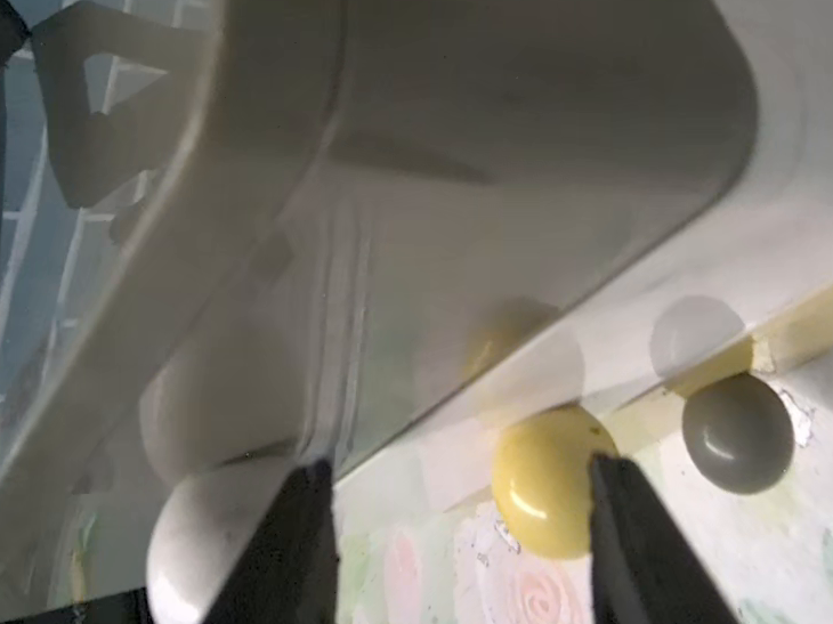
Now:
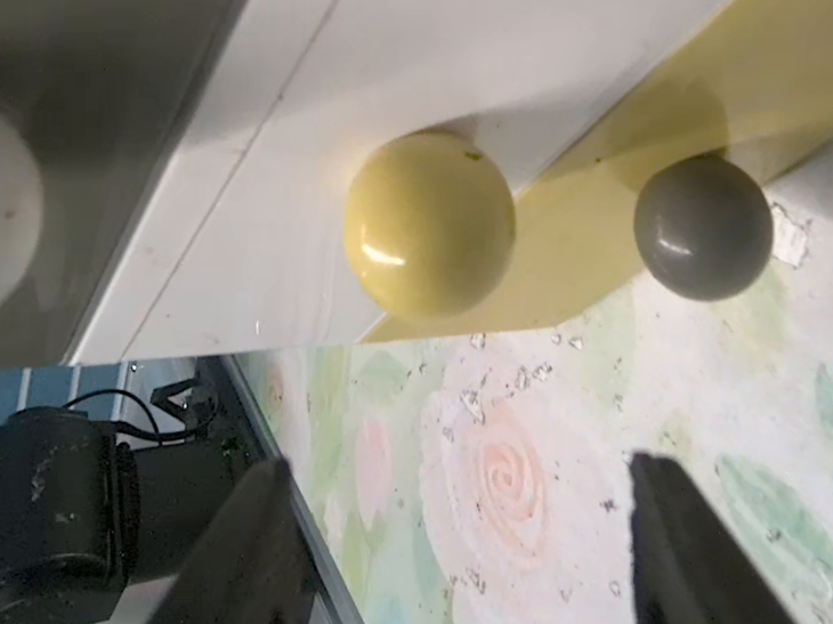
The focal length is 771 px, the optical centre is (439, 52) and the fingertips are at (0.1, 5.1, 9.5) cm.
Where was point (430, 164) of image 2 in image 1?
[565, 441]
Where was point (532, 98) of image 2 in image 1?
[628, 381]
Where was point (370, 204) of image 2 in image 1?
[517, 468]
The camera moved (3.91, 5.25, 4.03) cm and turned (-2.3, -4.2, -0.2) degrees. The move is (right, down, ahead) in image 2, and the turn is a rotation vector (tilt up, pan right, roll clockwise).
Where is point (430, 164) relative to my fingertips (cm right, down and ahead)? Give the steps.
Match in image 1: (565, 441)
Lens distortion: small, but non-square pixels can throw off triangulation
Depth by eye ~ 12.2 cm
Right of the camera = (x - centre x) * depth / focal length = (430 - 439) * 12.2 / 771 = -0.1 cm
Down from the camera = (y - centre y) * depth / focal length = (164 - 52) * 12.2 / 771 = 1.8 cm
Offset = (right, down, depth) - fingertips = (-0.1, 1.8, 12.2) - (0.1, 5.1, 9.5) = (-0.2, -3.3, 2.7) cm
Would the fingertips close on that exact spot? no
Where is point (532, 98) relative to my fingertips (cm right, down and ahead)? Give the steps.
Match in image 1: (628, 381)
Lens distortion: small, but non-square pixels can throw off triangulation
Depth by eye ~ 12.9 cm
Right of the camera = (x - centre x) * depth / focal length = (532 - 439) * 12.9 / 771 = 1.6 cm
Down from the camera = (y - centre y) * depth / focal length = (98 - 52) * 12.9 / 771 = 0.8 cm
Offset = (right, down, depth) - fingertips = (1.6, 0.8, 12.9) - (0.1, 5.1, 9.5) = (1.5, -4.3, 3.4) cm
Would the fingertips close on that exact spot? no
